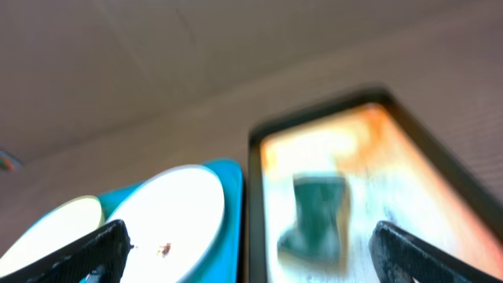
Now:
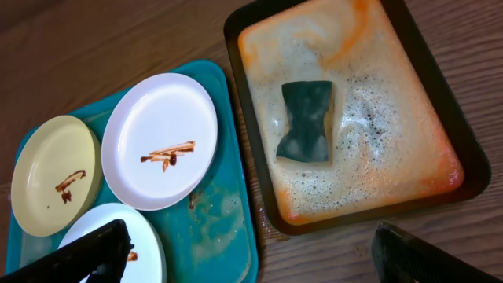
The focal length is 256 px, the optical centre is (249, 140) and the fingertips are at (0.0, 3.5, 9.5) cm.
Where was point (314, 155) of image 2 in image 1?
[322, 249]
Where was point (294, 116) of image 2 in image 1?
[303, 208]
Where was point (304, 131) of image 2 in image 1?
[312, 225]
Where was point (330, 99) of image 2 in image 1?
[344, 197]
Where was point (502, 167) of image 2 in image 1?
out of view
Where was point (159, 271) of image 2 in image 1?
out of view
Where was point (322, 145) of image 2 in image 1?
[332, 242]
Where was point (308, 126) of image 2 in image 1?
[317, 220]
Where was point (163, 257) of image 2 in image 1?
out of view
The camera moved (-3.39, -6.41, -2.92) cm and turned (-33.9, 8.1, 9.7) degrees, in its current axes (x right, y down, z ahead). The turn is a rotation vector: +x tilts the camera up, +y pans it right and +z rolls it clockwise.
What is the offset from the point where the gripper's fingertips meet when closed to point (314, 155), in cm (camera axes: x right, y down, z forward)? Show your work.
In image 1: (322, 249)
Lens distortion: small
Without the rotation = (322, 249) rotated by (33.9, -8.1, -9.7) degrees = (284, 81)
Shift in y = 81 - 155 = -74 px
Pixels from centre = 81 - 140 = -59 px
Depth = (focal length * move down - pixels from centre * move ahead) / shift = (256 * (-6.41) - (-59) * (-2.92)) / (-74) = (-1640.96 - 172.28) / (-74) = -1813.24 / (-74) = 24.5 cm
Right of the camera = (x - centre x) * depth / focal length = (314 - 249) * 24.5 / 256 = 6.2 cm
Down from the camera = (y - centre y) * depth / focal length = (155 - 140) * 24.5 / 256 = 1.4 cm
Offset = (right, down, depth) - fingertips = (6.2, 1.4, 24.5) - (0.0, 3.5, 9.5) = (6.2, -2.1, 15.0) cm
Would closing now pinch that exact spot? no
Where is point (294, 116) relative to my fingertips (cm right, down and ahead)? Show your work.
In image 1: (303, 208)
Lens distortion: small
Without the rotation = (303, 208) rotated by (33.9, -8.1, -9.7) degrees = (264, 45)
Shift in y = 45 - 116 = -71 px
Pixels from centre = 45 - 140 = -95 px
Depth = (focal length * move down - pixels from centre * move ahead) / shift = (256 * (-6.41) - (-95) * (-2.92)) / (-71) = (-1640.96 - 277.4) / (-71) = -1918.36 / (-71) = 27.0 cm
Right of the camera = (x - centre x) * depth / focal length = (294 - 249) * 27.0 / 256 = 4.7 cm
Down from the camera = (y - centre y) * depth / focal length = (116 - 140) * 27.0 / 256 = -2.5 cm
Offset = (right, down, depth) - fingertips = (4.7, -2.5, 27.0) - (0.0, 3.5, 9.5) = (4.7, -6.0, 17.5) cm
Would closing now pinch that exact spot? no
